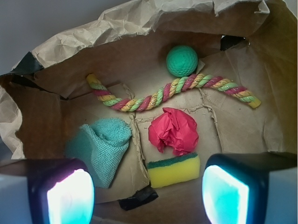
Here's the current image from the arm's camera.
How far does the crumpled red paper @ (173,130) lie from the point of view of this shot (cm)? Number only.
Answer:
17
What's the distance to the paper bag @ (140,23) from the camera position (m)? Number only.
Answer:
0.13
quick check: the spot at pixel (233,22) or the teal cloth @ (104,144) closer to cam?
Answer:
spot at pixel (233,22)
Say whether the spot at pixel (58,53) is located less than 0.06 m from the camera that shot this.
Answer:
No
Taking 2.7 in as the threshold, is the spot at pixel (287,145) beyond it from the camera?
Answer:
Yes
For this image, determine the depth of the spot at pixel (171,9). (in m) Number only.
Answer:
0.12
